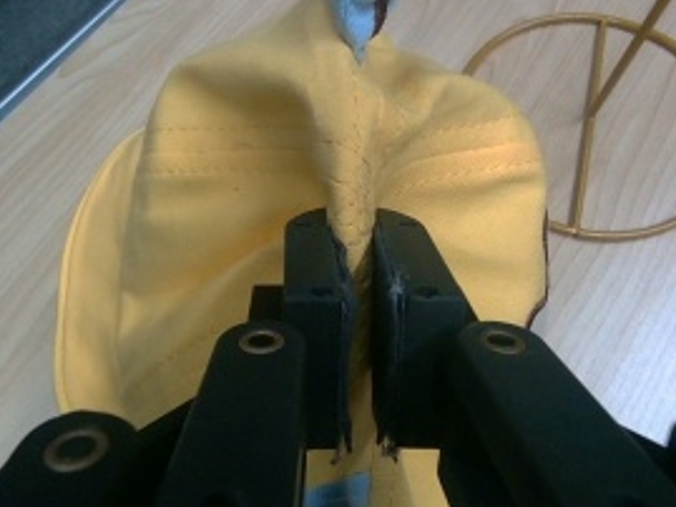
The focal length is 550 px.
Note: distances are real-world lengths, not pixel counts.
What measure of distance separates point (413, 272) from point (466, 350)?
1.8 centimetres

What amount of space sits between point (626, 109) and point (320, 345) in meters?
0.333

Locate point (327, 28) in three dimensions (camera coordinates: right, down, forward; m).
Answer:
(-0.002, -0.049, 0.118)

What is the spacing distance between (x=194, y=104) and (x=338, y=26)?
0.048 meters

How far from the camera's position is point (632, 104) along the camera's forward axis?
13.56 inches

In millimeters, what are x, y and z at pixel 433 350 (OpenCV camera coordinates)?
(14, 14, 82)

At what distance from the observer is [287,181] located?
0.140m

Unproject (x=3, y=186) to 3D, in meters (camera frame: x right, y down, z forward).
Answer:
(-0.222, -0.044, 0.344)

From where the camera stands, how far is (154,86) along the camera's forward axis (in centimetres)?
36.5

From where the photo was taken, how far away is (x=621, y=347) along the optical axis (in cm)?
29.5

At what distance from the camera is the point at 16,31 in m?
1.189

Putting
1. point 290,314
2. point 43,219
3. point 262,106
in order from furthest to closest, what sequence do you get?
point 43,219
point 262,106
point 290,314

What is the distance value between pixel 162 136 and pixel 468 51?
0.275 m

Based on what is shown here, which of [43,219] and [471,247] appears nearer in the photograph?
[471,247]

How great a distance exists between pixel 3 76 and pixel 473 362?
137.8 centimetres

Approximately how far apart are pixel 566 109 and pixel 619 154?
0.136 ft

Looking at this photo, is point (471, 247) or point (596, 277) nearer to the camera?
point (471, 247)

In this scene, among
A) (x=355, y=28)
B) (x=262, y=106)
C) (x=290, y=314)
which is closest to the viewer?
(x=290, y=314)

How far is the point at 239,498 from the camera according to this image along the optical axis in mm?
49

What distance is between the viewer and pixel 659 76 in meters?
0.350

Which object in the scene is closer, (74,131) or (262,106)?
(262,106)

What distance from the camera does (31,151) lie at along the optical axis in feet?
1.155

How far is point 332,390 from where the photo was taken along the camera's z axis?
8.3 cm
